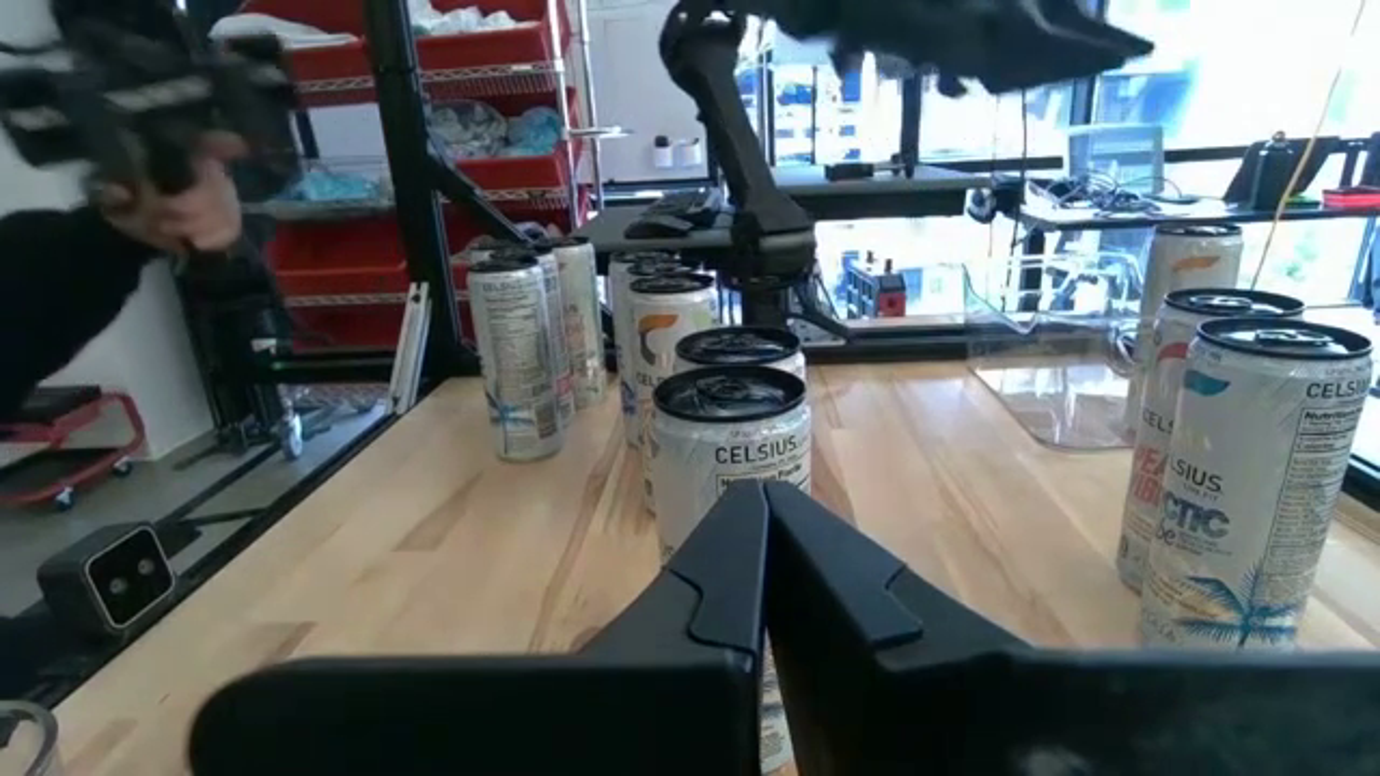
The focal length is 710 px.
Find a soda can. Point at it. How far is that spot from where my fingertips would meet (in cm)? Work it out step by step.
Where the fingertips would meet: at (772, 511), depth ≈ 10.9 cm
Soda can: at (505, 276), depth ≈ 51.4 cm
Ahead = object depth - fingertip depth = 51.4 - 10.9 = 40.5 cm
Right of the fingertips ≈ -15.6 cm
Down from the fingertips ≈ -10.3 cm
Straight-line distance = √(ahead² + right² + down²) = √(40.5² + (-15.6)² + (-10.3)²) = 44.6 cm
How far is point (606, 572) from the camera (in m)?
0.417
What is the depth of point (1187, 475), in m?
0.291
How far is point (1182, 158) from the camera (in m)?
3.284
